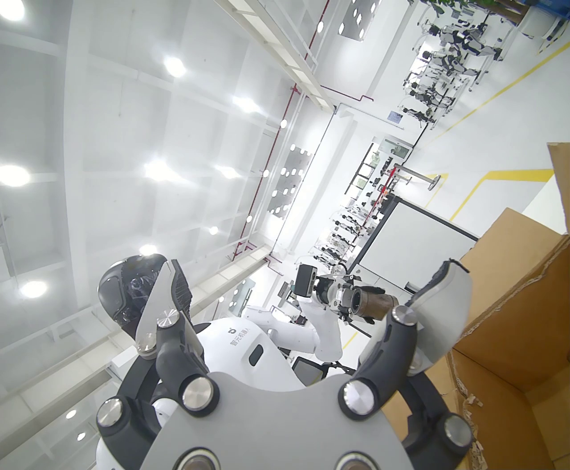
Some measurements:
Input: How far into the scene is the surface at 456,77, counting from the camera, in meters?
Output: Approximately 3.943 meters.
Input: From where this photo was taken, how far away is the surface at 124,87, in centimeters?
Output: Approximately 231.9 centimeters.
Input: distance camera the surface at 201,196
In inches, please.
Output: Approximately 155.3 inches.
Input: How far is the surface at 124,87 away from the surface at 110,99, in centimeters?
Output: Approximately 21.3 centimeters.
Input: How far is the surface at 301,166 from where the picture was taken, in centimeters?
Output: Approximately 589.5 centimeters.
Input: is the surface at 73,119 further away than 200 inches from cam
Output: No.
